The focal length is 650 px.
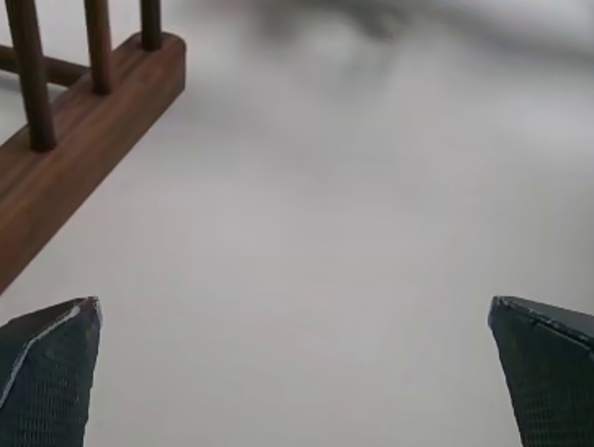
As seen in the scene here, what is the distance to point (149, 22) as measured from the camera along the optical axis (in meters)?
0.235

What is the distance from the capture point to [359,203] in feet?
0.717

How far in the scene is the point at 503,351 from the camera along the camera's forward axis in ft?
0.332

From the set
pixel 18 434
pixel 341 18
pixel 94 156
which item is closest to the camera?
pixel 18 434

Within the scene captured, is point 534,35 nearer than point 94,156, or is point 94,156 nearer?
point 94,156

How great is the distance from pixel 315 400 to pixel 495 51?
22.1cm

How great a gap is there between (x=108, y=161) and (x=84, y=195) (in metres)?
0.017

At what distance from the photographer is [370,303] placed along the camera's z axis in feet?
0.610

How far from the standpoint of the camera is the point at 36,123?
0.601 feet

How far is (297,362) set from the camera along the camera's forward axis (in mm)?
167

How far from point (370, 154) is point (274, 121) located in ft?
0.128

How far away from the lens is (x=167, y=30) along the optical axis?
29.2 centimetres

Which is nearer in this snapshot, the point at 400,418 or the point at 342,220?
the point at 400,418

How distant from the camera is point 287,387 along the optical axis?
0.161m

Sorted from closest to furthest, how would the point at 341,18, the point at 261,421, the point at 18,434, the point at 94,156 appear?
the point at 18,434, the point at 261,421, the point at 94,156, the point at 341,18

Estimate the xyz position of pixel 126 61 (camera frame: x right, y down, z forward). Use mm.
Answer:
(-62, -58, 233)

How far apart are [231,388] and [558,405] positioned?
91 millimetres

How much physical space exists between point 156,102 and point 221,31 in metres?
0.077

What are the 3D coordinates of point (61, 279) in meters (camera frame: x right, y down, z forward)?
(-0.066, 0.016, 0.176)

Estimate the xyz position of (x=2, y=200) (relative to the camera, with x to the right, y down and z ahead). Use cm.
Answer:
(-8.1, -0.6, 17.1)

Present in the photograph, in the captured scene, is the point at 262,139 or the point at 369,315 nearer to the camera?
the point at 369,315

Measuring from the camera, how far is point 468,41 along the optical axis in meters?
0.323
